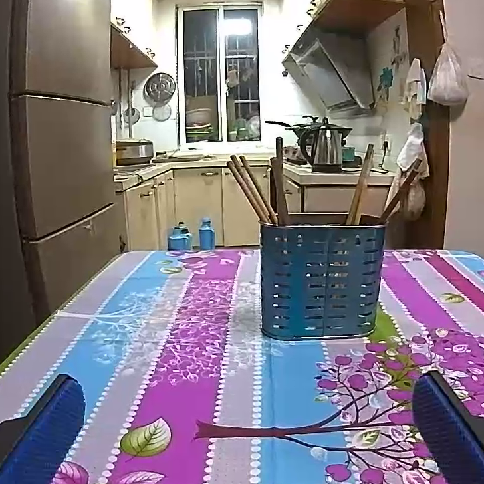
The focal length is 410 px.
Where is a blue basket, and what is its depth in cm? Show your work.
Pixel: (319, 266)
Edges: (260, 276), (380, 276)
Size in pixels = 380 − 260 = 120 px
Actual size ≈ 14.6 cm
Depth = focal length × actual size ÷ size in pixels = 410 × 14.6 ÷ 120 = 49.9 cm
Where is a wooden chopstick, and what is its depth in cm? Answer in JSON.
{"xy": [363, 183], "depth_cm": 50.7}
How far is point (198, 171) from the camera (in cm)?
327.9
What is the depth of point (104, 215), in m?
1.294
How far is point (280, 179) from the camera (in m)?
0.429
